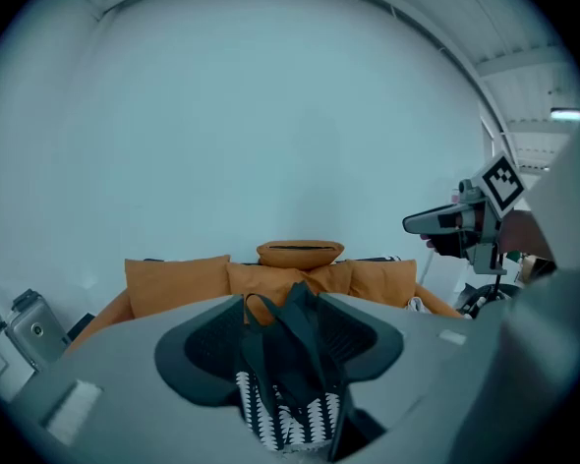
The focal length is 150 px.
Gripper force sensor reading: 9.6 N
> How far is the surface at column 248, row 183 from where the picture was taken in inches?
24.1
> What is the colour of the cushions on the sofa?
Orange-brown
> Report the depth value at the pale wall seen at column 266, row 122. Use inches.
21.7
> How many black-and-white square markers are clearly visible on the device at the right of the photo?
There is one such marker.
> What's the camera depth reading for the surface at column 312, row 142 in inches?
23.9
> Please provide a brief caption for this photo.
Gripper camera view facing a sofa
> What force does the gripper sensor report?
The gripper sensor reports a force of 9.6 N.
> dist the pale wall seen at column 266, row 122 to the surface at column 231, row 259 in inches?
25.6
